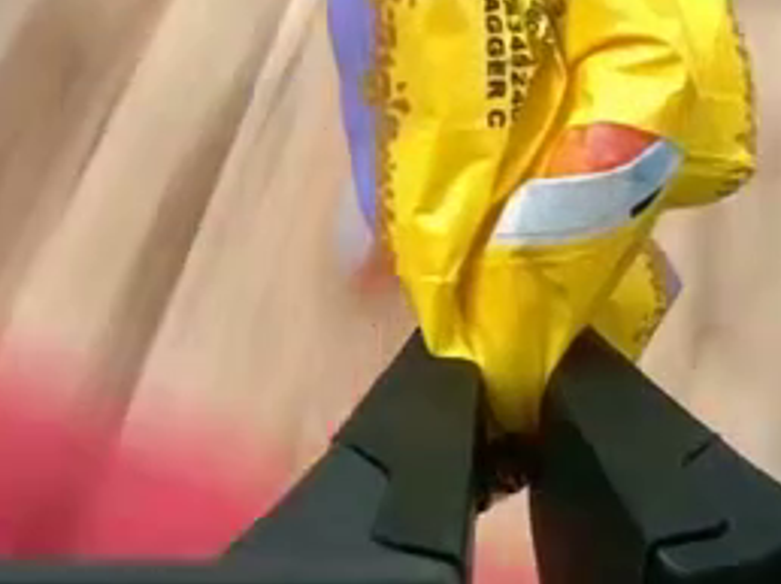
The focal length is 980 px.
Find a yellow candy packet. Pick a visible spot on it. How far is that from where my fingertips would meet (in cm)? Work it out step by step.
Where the fingertips would meet: at (496, 370), depth ≈ 11.0 cm
Yellow candy packet: at (537, 40), depth ≈ 9.9 cm
Forward = object depth - fingertip depth = 9.9 - 11.0 = -1.1 cm
Right of the fingertips ≈ 0.3 cm
Down from the fingertips ≈ -3.5 cm
Distance = √(forward² + right² + down²) = √((-1.1)² + 0.3² + (-3.5)²) = 3.7 cm
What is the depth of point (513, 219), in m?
0.092
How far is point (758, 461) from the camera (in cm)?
43.0
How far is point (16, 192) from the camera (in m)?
0.328
